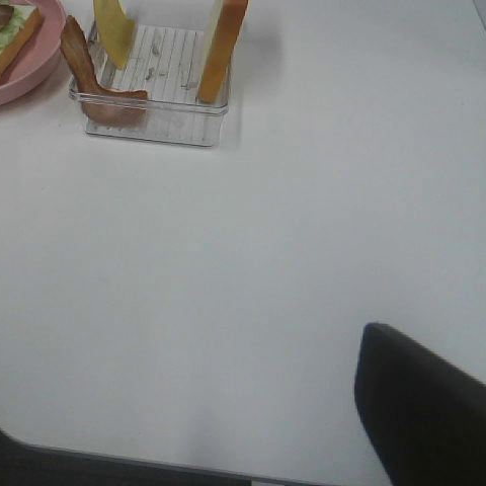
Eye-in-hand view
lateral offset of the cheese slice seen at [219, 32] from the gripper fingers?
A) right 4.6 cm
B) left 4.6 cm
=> A
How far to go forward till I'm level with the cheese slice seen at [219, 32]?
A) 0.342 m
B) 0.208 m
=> A
